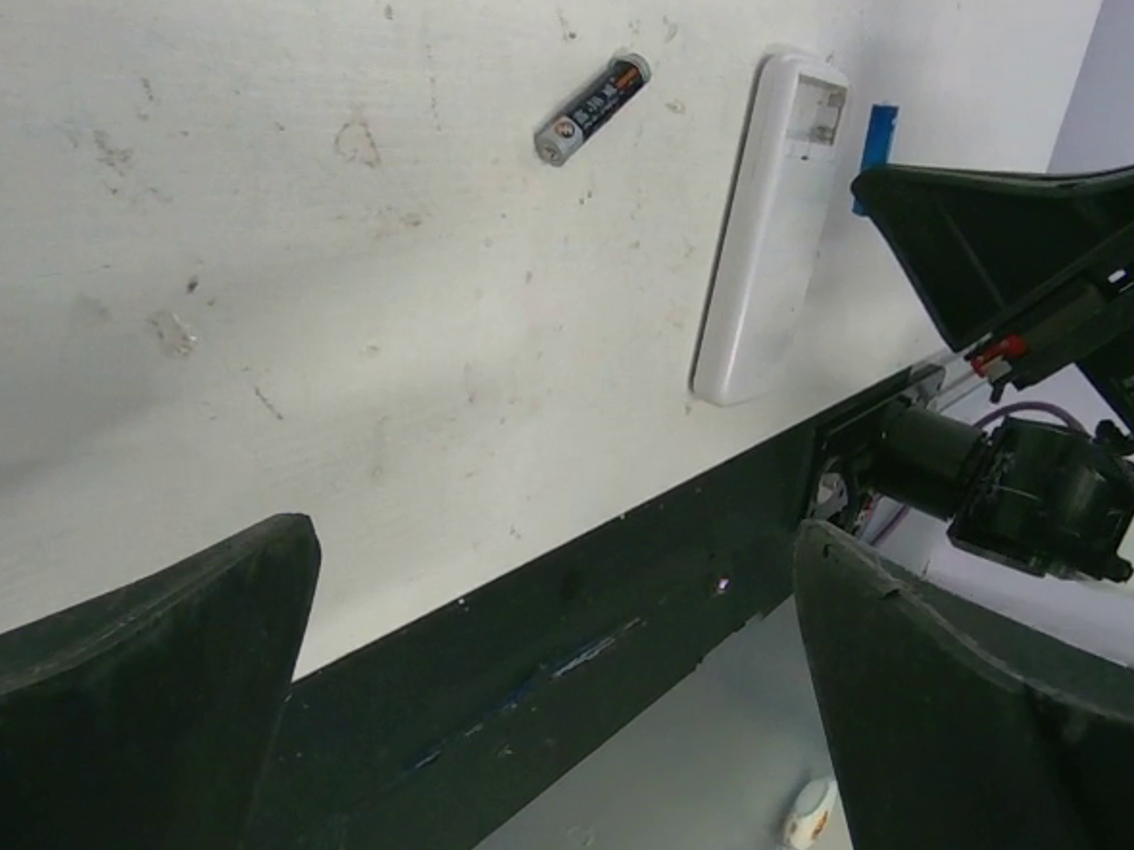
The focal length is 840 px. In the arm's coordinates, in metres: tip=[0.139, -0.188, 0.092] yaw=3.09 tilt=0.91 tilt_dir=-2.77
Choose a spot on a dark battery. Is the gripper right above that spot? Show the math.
Dark battery: pixel (591, 110)
Spot straight below the gripper: (287, 384)
Gap right in the image ≈ 0.099 m
Gap up in the image ≈ 0.049 m
Image right, in the arm's axes = (cos(yaw), sin(yaw)) = (cos(3.09), sin(3.09)) = (-0.999, 0.052)
Image up, in the arm's axes = (-sin(yaw), cos(yaw)) = (-0.052, -0.999)
Move = gap right × image right + gap up × image up = 0.099 × (-0.999, 0.052) + 0.049 × (-0.052, -0.999) = (-0.101, -0.044) m
New position = tip + move = (0.139, -0.188) + (-0.101, -0.044) = (0.038, -0.232) m
Distance to move = √((-0.101)² + (-0.044)²) = 0.110 m
Lined up (within 0.02 m)? 0.110 ≥ 0.02, so no
